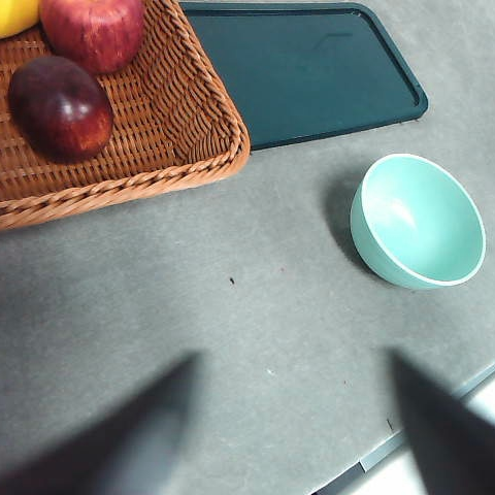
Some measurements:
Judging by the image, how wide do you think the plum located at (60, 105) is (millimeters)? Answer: ~55 mm.
